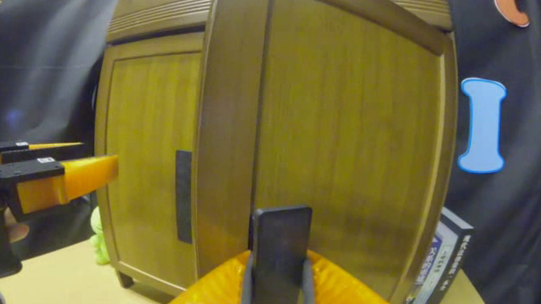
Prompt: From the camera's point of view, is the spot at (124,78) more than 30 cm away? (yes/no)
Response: yes

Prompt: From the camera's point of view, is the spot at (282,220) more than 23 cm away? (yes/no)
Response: no

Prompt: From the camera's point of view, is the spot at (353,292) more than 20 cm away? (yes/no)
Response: no

